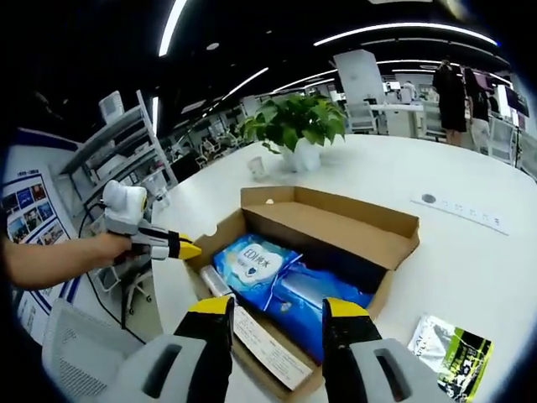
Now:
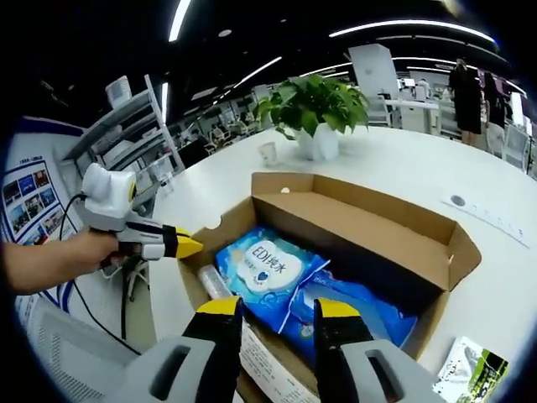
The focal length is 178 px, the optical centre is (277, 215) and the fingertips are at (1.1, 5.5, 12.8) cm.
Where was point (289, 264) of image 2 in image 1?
[273, 260]
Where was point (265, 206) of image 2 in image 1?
[253, 216]
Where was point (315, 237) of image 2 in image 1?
[293, 238]
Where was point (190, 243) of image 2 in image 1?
[190, 248]
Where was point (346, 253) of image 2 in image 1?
[317, 248]
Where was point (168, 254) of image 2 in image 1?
[172, 255]
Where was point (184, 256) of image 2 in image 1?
[186, 258]
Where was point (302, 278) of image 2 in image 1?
[281, 268]
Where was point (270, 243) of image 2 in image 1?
[258, 245]
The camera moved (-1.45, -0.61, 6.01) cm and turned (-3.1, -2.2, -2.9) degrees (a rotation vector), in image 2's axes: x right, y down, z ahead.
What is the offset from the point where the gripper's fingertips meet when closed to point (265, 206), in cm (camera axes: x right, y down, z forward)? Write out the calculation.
Same point in image 1: (253, 216)
Lens distortion: small
Without the rotation = (253, 216) rotated by (3.1, 2.2, 2.9) degrees = (260, 205)
Disparity in x = 260 - 265 = -5 px, too small to triangulate
Depth by eye ≈ 26.3 cm
Right of the camera ≈ -1.7 cm
Down from the camera ≈ -1.5 cm
From the fingertips = (right, down, depth) - fingertips = (-1.7, -1.5, 26.3) - (1.1, 5.5, 12.8) = (-2.8, -7.0, 13.5) cm
Would closing now pinch that exact spot? no
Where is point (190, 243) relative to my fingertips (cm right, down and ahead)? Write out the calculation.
Same point in image 1: (190, 248)
Lens distortion: too large to triangulate
Depth by eye ≈ 22.7 cm
Right of the camera ≈ -12.2 cm
Down from the camera ≈ 3.9 cm
From the fingertips = (right, down, depth) - fingertips = (-12.2, 3.9, 22.7) - (1.1, 5.5, 12.8) = (-13.3, -1.6, 9.9) cm
Would closing now pinch that exact spot? no
